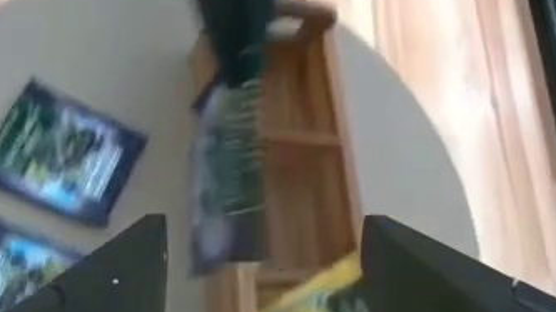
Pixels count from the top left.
(1) How far from the camera would you say the spot at [351, 35] is in mm?
Solution: About 423 millimeters
(2) Please report the distance between the lens and the spot at [55, 132]. Answer in mm.
Solution: About 293 millimeters
(3) how far away is the spot at [284, 102] from the spot at [274, 134]
Answer in mm.
Solution: About 66 millimeters
(4) Checking: how far is the spot at [9, 102] from the spot at [351, 35] in mm?
Solution: About 253 millimeters
(5) What is the depth value of the spot at [356, 134] in mm?
Solution: About 391 millimeters
(6) which one is more distant the spot at [9, 102] or the spot at [284, 102]
Solution: The spot at [284, 102]
(7) Camera-to-spot at [301, 24] range in mm?
Solution: About 348 millimeters
